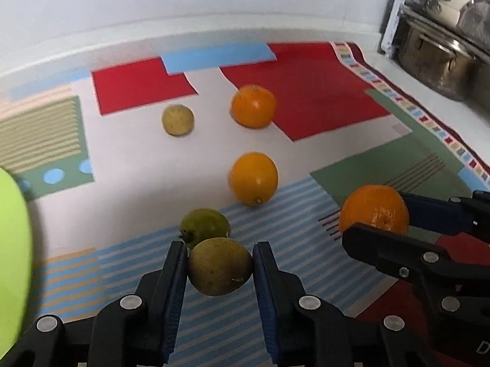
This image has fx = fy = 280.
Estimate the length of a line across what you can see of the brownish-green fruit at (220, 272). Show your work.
Physical size ≈ 2.5 cm
Endpoints: (220, 237), (220, 295)
Size in the image = 295 - 237 = 58 px
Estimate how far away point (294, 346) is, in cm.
6.8
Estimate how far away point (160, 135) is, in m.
0.244
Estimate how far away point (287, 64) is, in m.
0.361
